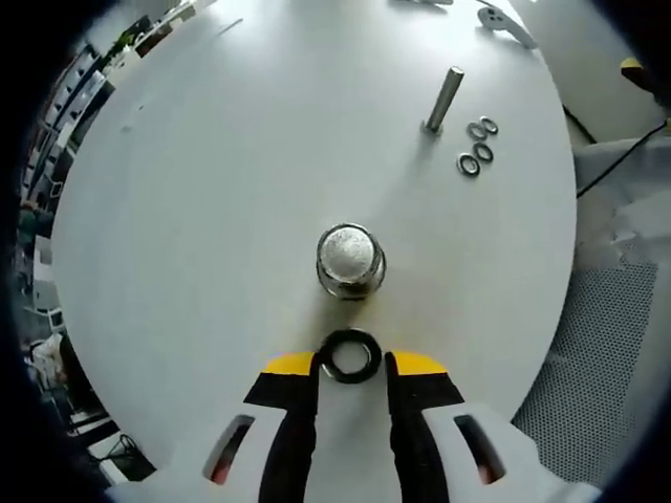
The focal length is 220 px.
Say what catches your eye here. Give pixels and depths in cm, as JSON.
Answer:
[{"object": "thinner bolt", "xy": [444, 100], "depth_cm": 10.3}, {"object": "black washer", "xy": [350, 356], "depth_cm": 12.4}, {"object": "thick metal stud", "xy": [350, 260], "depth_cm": 6.5}]

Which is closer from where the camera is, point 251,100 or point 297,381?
point 297,381

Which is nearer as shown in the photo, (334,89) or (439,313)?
(439,313)

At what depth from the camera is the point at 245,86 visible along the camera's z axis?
15.8cm

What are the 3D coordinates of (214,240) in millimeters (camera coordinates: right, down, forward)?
(-99, -11, 139)

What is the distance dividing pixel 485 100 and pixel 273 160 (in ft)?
0.693

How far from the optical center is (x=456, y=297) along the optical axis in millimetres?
130

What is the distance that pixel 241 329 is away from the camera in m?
0.131

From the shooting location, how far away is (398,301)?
0.131 m

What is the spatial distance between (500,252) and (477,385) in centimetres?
9.8

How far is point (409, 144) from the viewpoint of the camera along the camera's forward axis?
0.471ft

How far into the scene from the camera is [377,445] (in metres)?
0.118

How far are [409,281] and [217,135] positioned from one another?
19.9 centimetres

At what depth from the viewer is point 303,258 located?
135 millimetres

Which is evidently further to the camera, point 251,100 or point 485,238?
point 251,100

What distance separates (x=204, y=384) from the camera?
4.96 inches

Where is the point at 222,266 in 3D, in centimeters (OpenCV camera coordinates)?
(-8.9, 0.7, 13.6)

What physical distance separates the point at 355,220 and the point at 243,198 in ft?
0.268
